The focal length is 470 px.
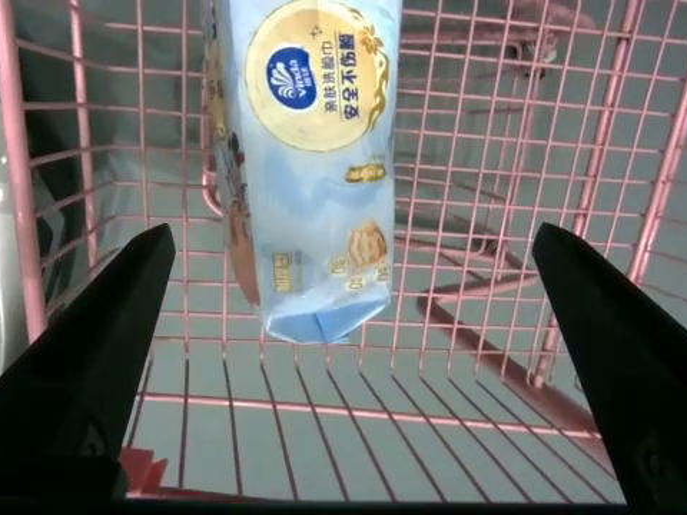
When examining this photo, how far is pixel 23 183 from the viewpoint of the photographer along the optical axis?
169mm

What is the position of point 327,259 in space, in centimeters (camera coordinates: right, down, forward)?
(-0.8, 0.1, 20.7)

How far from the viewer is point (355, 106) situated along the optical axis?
0.191 m

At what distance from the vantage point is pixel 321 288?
8.35 inches

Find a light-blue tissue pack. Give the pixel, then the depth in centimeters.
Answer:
(309, 145), 19.0 centimeters

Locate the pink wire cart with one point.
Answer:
(503,172)

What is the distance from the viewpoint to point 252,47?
0.589ft

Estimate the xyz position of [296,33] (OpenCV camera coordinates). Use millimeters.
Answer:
(-18, -87, 180)

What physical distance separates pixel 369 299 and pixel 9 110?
0.165m

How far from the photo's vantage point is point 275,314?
21.3 cm

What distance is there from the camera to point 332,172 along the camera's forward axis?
0.195 metres

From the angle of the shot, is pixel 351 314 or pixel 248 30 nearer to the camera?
pixel 248 30

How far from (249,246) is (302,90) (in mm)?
71

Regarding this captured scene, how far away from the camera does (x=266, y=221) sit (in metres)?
0.197

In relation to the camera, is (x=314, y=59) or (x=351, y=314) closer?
(x=314, y=59)

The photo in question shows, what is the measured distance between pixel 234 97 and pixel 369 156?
6.1cm

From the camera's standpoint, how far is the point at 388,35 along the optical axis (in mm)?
189
